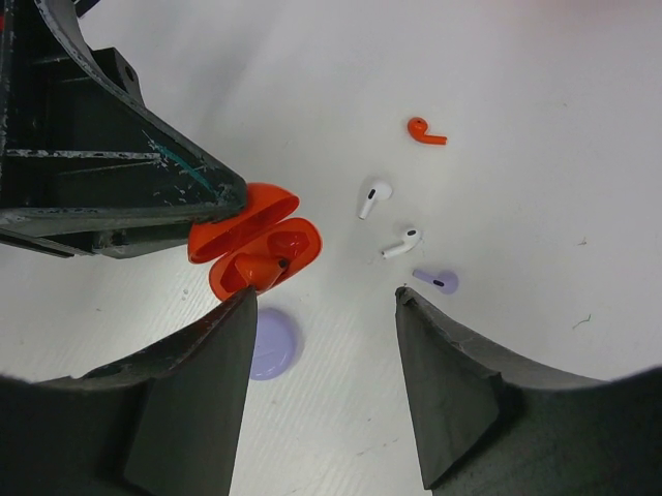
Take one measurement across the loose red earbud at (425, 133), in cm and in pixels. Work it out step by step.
Real size ≈ 2.8 cm
Edge pixels: (409, 120), (438, 144)
Apparent size = √((438 - 409)² + (144 - 120)²) = 38 px
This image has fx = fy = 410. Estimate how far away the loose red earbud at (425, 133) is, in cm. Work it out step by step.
Distance = focal length × real size / apparent size = 410 × 2.8 / 38 = 30.2 cm
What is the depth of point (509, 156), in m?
0.307
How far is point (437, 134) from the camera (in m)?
0.310
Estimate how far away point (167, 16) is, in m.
0.323
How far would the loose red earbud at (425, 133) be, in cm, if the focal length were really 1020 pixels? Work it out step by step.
Distance = focal length × real size / apparent size = 1020 × 2.8 / 38 = 75.2 cm
